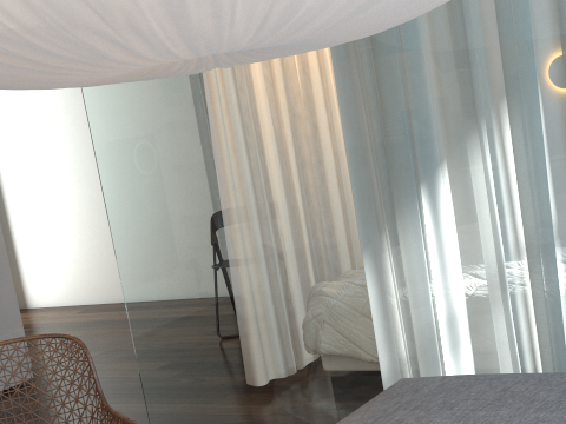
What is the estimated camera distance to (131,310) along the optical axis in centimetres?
424

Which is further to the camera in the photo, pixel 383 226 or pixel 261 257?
pixel 261 257

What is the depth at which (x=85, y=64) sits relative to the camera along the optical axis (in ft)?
6.73

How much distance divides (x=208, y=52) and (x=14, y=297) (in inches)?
193

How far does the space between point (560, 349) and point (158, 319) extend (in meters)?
1.65

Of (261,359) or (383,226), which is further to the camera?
(261,359)

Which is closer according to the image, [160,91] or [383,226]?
[383,226]

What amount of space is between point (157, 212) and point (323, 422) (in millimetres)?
1036

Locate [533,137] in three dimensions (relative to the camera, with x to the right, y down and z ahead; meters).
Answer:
(0.77, -0.23, 3.21)

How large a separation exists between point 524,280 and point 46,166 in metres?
6.32

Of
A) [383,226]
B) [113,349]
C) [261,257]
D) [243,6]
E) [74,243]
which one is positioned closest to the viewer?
[243,6]

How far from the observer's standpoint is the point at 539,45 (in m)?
3.16

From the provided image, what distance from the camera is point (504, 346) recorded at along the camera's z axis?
338cm

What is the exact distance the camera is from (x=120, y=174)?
13.6 ft

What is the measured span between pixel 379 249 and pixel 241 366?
795mm

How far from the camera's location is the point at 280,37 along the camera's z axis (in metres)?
2.08

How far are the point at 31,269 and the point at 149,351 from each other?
5.33m

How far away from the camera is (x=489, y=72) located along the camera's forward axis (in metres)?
3.26

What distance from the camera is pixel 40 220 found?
9114 millimetres

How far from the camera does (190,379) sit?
13.6 ft

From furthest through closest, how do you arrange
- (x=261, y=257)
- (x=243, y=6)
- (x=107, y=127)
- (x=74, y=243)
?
1. (x=74, y=243)
2. (x=107, y=127)
3. (x=261, y=257)
4. (x=243, y=6)

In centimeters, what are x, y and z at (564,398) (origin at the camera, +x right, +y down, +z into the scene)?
(75, 50, 274)

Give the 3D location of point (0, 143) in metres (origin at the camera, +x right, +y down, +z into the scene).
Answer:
(-2.45, -0.59, 9.21)
